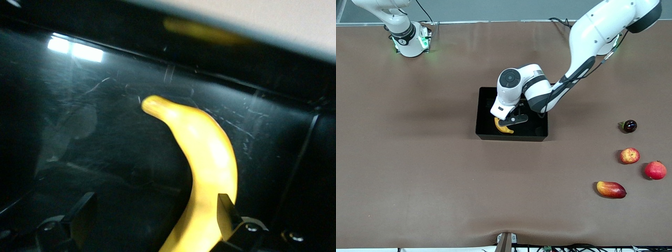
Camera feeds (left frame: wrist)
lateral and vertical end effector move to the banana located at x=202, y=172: 36 mm right, 28 mm up
